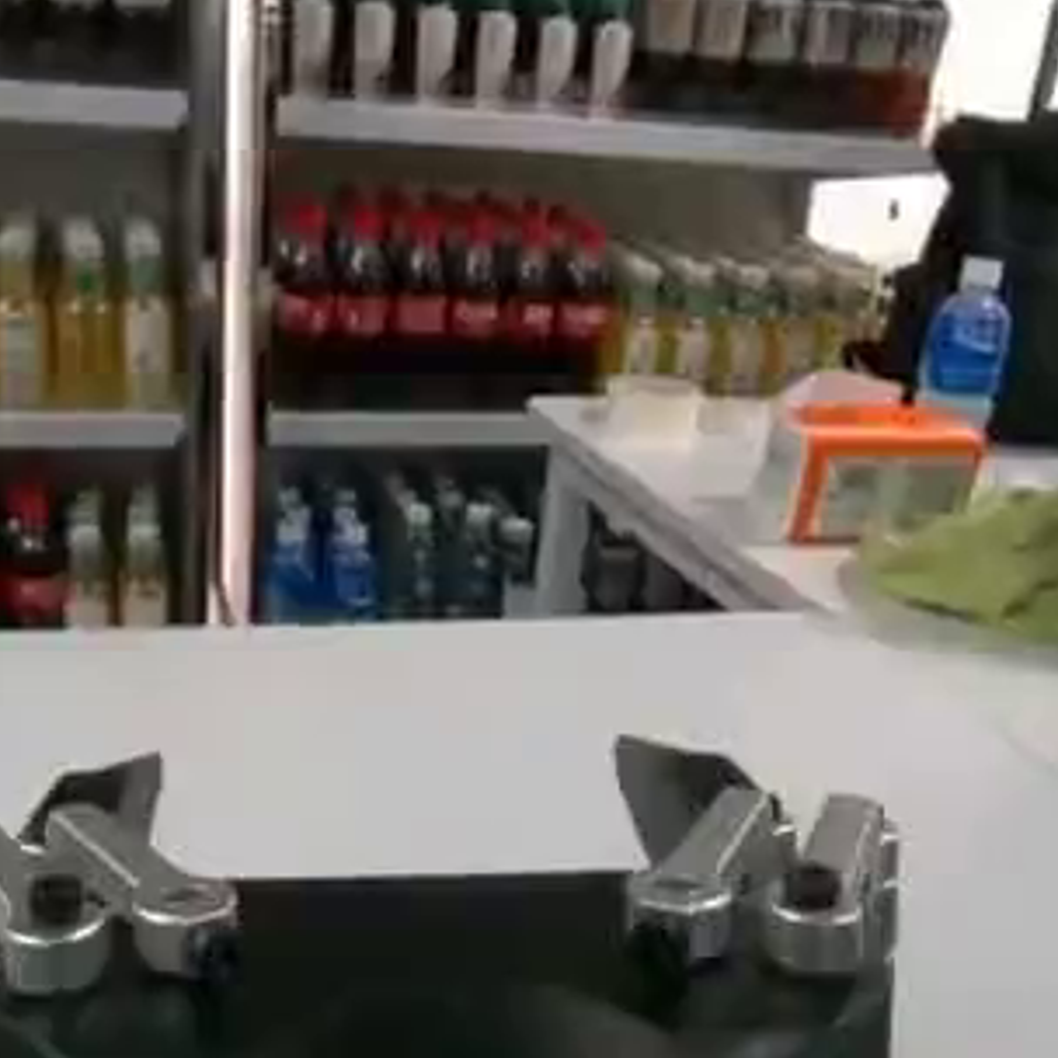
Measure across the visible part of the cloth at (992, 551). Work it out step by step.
Physical size ~ 9.3 cm
Edges: (982, 495), (1007, 628)
Size in pixels = sqrt((1007 - 982)**2 + (628 - 495)**2) = 135 px
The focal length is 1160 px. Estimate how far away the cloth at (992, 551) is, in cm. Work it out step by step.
Distance from the camera = focal length * physical size / size in pixels = 1160 * 9.3 / 135 = 79.9 cm
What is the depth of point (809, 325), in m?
1.510
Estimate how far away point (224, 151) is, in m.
1.138
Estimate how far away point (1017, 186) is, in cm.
124.5
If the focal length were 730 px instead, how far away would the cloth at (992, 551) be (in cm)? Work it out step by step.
Distance from the camera = focal length * physical size / size in pixels = 730 * 9.3 / 135 = 50.3 cm
